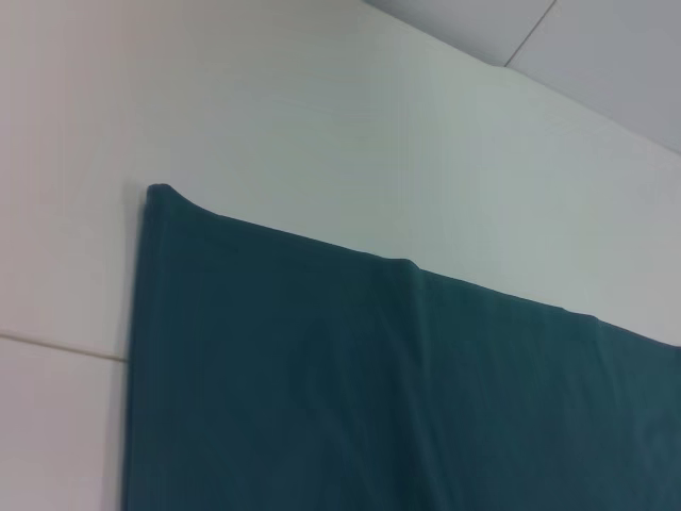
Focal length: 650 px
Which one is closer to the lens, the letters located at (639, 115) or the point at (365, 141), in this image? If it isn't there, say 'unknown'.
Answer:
unknown
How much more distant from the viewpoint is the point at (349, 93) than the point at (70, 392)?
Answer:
Roughly 30.8 cm.
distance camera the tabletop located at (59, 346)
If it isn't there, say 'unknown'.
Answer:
Roughly 29.2 cm.
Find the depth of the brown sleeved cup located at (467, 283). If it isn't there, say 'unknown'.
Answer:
unknown
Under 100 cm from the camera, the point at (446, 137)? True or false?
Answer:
True.
